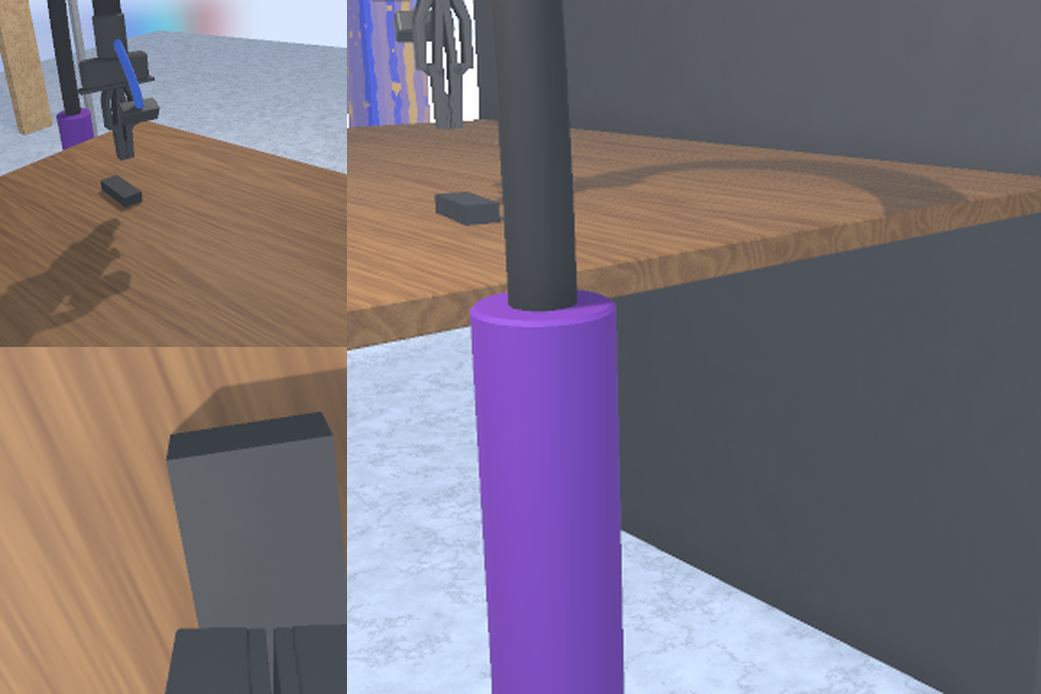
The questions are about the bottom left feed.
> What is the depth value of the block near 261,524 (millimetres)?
~167mm
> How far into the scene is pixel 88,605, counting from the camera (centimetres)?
~19.9cm
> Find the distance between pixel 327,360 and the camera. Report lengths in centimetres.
~17.2cm
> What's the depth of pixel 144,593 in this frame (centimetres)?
~19.7cm
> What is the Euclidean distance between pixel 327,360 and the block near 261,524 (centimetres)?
~4.0cm
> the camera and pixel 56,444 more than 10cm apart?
Yes
